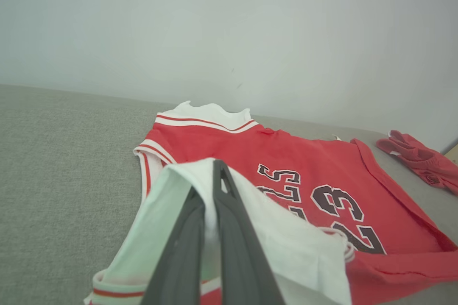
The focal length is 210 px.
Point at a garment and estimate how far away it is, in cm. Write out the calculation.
Location: (426, 162)
Opposite edges: (419, 176), (437, 151)
Size in pixels = √((437 - 419)² + (176 - 151)²) = 31 px
Real size ≈ 6.0 cm
Depth = focal length · real size / size in pixels = 210 · 6.0 / 31 = 40.6 cm
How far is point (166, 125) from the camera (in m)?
0.283
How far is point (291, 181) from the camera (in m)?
0.283
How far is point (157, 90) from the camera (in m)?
0.519
